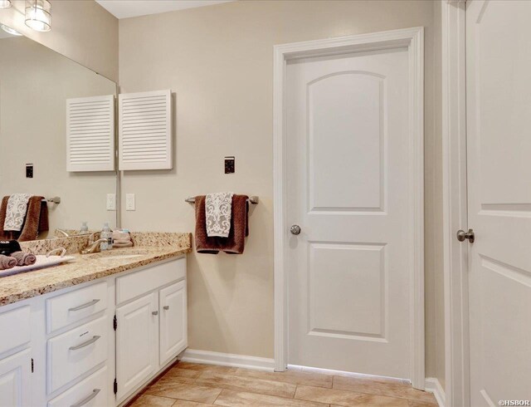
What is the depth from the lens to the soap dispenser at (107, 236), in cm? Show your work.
Opposite edges: (106, 222), (106, 250)
Actual size across the line of sight ≈ 19.1 cm
Apparent size = 250 - 222 = 28 px
Focal length ≈ 310 px
Depth = focal length · actual size / apparent size = 310 · 19.1 / 28 = 211.5 cm
